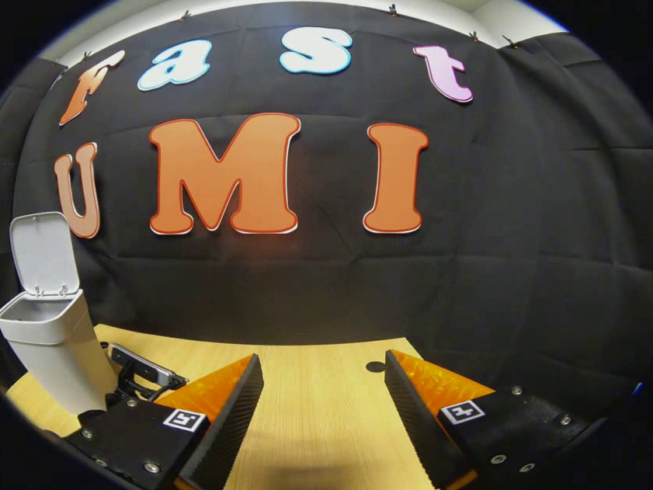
**Depth reading at pixel (168, 105)? [metres]**
0.433 m

**From the camera, how far is pixel (133, 159)? [metres]**
0.449 m

**which one closer to camera, pixel (98, 245) or pixel (494, 158)?**
pixel (98, 245)

